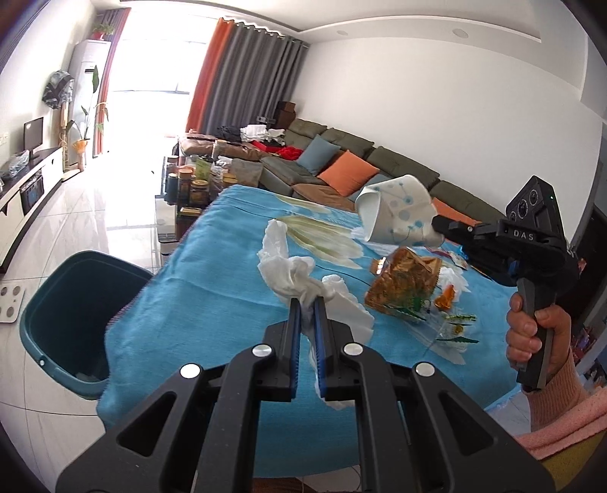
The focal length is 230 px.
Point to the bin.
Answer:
[72,315]

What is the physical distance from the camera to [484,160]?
141.1 centimetres

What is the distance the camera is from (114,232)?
123.2 cm

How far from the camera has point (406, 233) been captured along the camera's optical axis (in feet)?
0.70

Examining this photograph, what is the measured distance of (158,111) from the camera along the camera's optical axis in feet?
8.83

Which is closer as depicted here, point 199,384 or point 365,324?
point 199,384

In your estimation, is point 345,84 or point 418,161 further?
point 345,84

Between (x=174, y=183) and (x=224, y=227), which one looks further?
(x=174, y=183)

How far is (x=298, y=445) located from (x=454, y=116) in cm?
233.2

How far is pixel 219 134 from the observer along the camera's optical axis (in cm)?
272.5

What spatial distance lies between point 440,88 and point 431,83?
11.8cm

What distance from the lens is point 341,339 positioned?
9.1 cm

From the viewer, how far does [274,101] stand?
3.36m

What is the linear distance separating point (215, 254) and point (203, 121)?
358.9 cm

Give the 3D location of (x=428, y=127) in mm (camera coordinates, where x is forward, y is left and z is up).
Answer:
(1768, -1139, 1096)

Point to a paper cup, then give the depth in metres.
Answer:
(395,212), 0.219 metres

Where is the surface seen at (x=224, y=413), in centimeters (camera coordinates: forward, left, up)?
(4.7, 2.2, -4.5)

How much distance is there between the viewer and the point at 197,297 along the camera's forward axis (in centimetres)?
19.8

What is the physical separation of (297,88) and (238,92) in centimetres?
99.9
